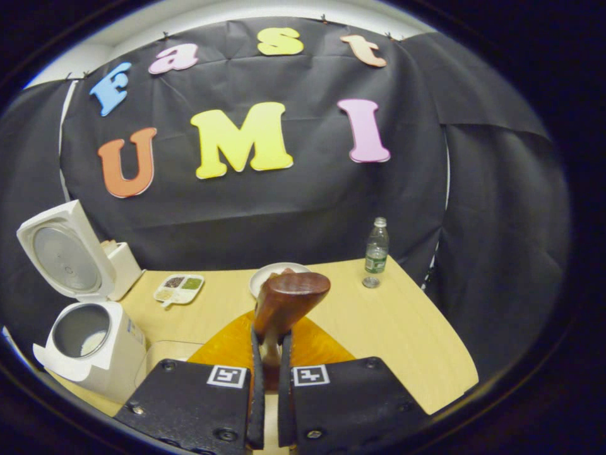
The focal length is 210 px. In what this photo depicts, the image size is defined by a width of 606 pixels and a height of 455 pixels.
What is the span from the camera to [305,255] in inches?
32.78

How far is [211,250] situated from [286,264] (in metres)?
0.322

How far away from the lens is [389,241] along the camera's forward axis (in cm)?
88.1

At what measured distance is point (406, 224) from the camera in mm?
865

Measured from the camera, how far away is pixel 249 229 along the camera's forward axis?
0.760 meters

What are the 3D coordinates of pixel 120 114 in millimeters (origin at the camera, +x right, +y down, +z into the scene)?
(-743, -575, 457)

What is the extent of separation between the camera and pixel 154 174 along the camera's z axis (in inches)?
24.45

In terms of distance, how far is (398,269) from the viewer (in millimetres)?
639

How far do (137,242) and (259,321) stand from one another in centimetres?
89.7

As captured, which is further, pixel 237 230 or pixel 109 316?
pixel 237 230

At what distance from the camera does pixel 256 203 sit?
2.433 feet

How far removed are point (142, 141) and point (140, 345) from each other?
2.689 feet

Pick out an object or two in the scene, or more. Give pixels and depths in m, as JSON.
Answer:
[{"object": "table", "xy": [404, 328], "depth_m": 0.392}, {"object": "spoon", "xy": [286, 302], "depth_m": 0.080}]

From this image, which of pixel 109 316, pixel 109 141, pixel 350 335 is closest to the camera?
pixel 109 316

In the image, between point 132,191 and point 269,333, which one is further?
point 132,191

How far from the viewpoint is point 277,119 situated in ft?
2.189

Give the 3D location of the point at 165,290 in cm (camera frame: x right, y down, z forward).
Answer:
(-45.5, 24.5, 54.3)

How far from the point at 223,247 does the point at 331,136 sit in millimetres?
654
